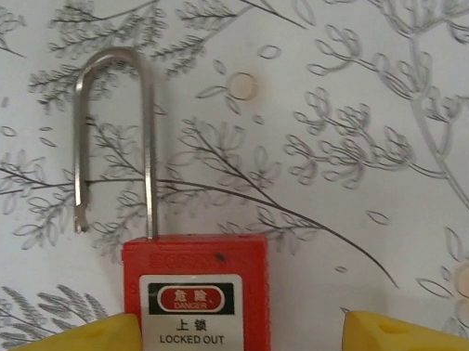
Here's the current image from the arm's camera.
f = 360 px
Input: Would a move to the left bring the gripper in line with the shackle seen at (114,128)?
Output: yes
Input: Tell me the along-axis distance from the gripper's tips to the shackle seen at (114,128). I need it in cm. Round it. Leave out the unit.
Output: 5
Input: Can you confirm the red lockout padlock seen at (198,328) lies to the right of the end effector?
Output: no
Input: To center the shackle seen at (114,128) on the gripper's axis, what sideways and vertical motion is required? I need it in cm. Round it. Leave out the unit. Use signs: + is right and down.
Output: (-4, -4)
